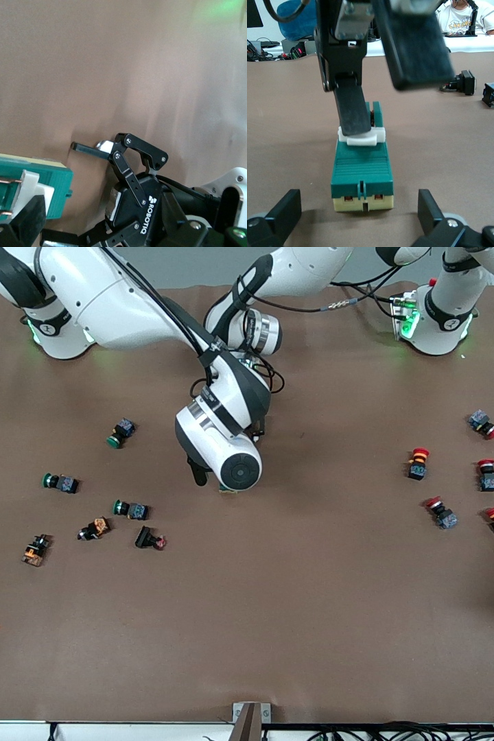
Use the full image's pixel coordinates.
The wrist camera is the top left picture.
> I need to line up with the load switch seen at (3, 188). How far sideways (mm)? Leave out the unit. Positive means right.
-70
